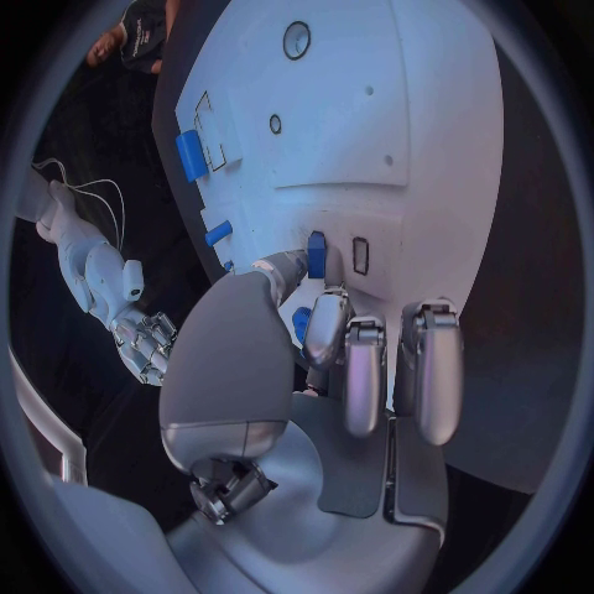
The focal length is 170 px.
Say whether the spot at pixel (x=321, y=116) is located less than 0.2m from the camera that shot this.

Yes

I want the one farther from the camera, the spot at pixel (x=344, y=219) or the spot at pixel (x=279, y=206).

Depth comparison of the spot at pixel (x=344, y=219) and the spot at pixel (x=279, y=206): the farther is the spot at pixel (x=279, y=206).

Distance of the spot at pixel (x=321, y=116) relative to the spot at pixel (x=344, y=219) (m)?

In the real scene, the spot at pixel (x=344, y=219) and the spot at pixel (x=321, y=116) are separated by 0.06m, point to point.

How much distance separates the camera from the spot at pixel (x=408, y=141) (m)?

The spot at pixel (x=408, y=141) is at a depth of 0.06m.

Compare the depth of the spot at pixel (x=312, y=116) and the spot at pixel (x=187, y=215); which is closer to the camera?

Between the spot at pixel (x=312, y=116) and the spot at pixel (x=187, y=215), the one that comes first in depth is the spot at pixel (x=312, y=116).

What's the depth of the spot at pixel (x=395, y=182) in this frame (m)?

In camera coordinates, the spot at pixel (x=395, y=182) has a depth of 0.08m.

